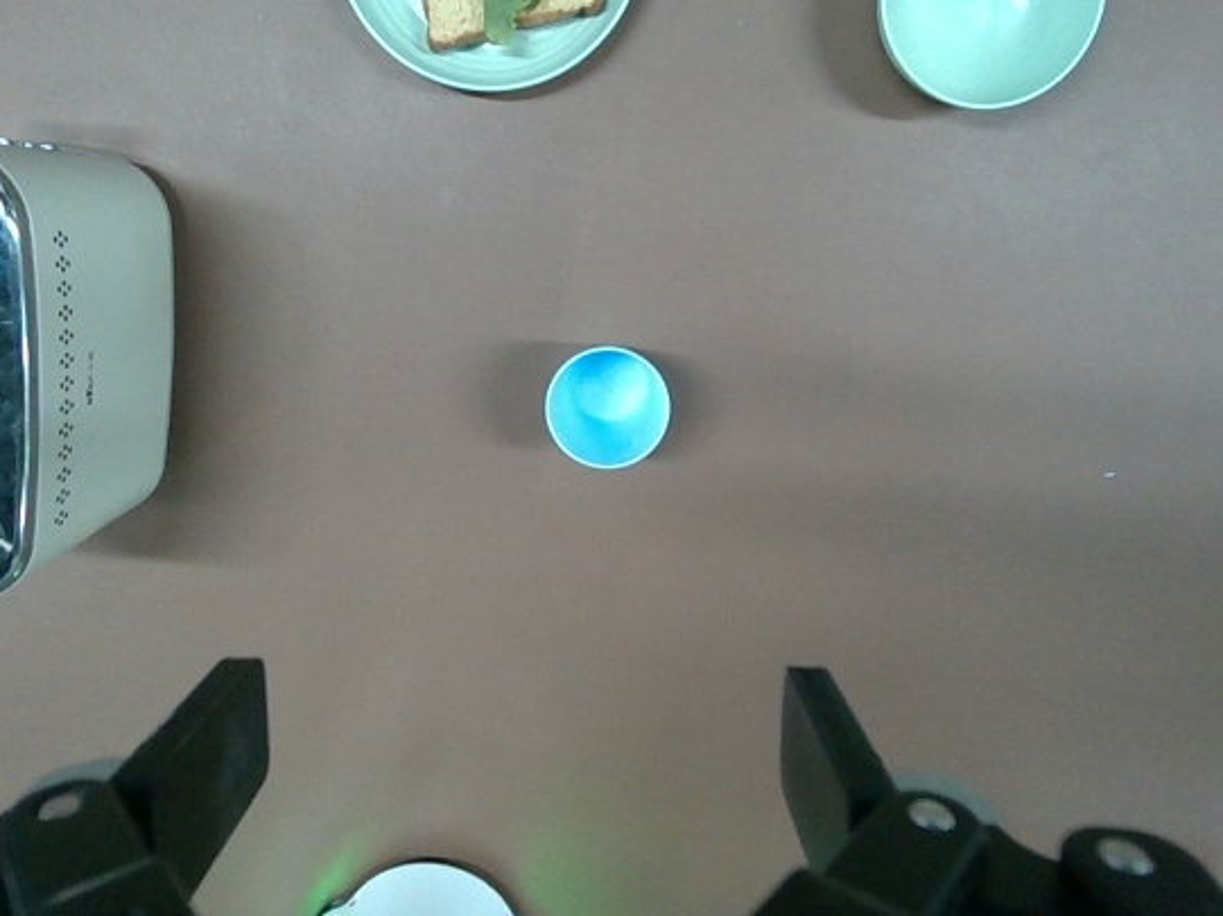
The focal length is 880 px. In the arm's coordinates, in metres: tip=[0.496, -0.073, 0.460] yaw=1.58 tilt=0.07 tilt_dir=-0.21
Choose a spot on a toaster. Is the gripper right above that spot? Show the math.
Toaster: at (14, 258)
Where the gripper would land: (576, 373)
Offset right in the image ≈ -0.279 m
Offset up in the image ≈ 0.087 m
Image right, in the arm's axes = (cos(yaw), sin(yaw)) = (cos(1.58), sin(1.58)) = (-0.009, 1.000)
Image up, in the arm's axes = (-sin(yaw), cos(yaw)) = (-1.000, -0.009)
Move = offset right · image right + offset up · image up = -0.279 · (-0.009, 1.000) + 0.087 · (-1.000, -0.009) = (-0.084, -0.280) m
Target = tip + move = (0.496, -0.073) + (-0.084, -0.280) = (0.412, -0.353) m
Length of the move = √((-0.084)² + (-0.280)²) = 0.292 m
Lined up (within 0.02 m)? 0.292 ≥ 0.02, so no
